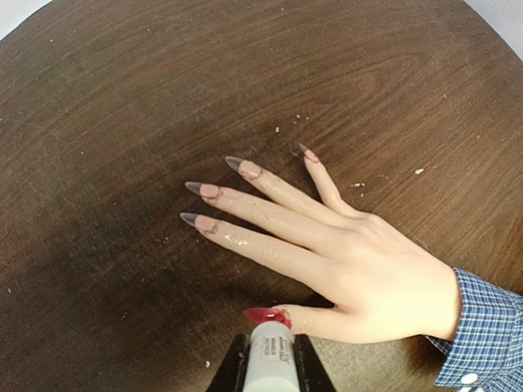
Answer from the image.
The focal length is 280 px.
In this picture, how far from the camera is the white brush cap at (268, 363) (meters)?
Its depth is about 0.070 meters.
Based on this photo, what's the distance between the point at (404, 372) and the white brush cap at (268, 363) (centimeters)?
Estimated: 16.6 centimeters.
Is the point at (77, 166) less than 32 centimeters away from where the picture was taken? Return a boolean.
True
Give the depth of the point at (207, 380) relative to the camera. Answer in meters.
About 0.163 meters.
